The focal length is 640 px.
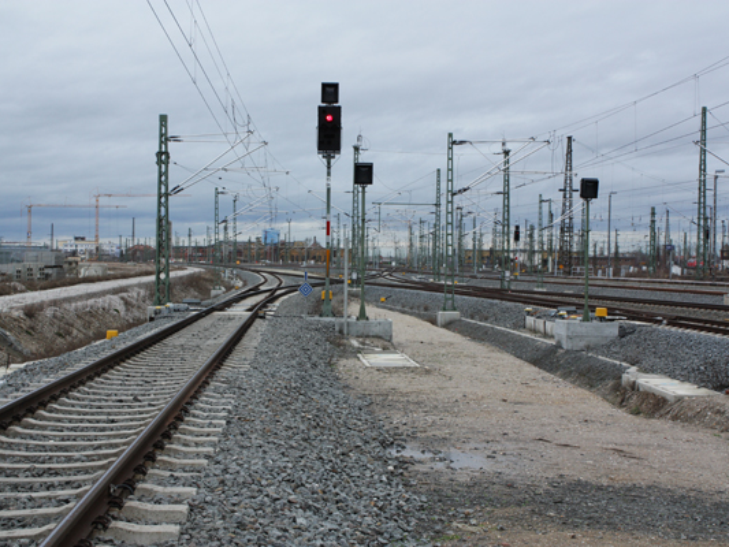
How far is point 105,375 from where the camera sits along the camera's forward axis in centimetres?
1116

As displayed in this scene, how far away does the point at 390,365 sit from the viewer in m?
16.2

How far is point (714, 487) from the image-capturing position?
283 inches

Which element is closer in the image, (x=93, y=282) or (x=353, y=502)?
(x=353, y=502)

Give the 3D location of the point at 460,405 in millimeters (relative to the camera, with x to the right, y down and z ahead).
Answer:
(1773, 2445, 11920)

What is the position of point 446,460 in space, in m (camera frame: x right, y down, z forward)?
(1.03, 2.35, 8.09)

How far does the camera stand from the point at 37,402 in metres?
8.44

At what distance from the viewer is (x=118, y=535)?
452 cm

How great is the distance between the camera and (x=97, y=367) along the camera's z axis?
37.6 feet

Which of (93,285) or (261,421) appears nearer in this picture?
(261,421)

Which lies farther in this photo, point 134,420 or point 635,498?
point 134,420

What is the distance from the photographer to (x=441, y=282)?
187 feet

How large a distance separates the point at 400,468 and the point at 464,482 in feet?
2.50

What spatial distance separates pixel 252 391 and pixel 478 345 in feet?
47.7

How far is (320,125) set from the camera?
16.8 meters

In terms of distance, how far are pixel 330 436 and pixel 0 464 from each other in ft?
12.2

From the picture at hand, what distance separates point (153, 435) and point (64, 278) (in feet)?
161

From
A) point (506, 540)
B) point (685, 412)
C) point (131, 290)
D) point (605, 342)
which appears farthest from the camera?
point (131, 290)

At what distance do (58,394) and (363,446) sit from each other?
443 centimetres

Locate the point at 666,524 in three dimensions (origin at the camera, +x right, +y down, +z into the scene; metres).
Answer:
(2.80, 2.33, 5.96)

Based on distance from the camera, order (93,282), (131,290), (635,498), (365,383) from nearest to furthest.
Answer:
(635,498), (365,383), (131,290), (93,282)

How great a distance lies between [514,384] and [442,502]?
352 inches

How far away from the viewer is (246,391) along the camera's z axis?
1003 centimetres
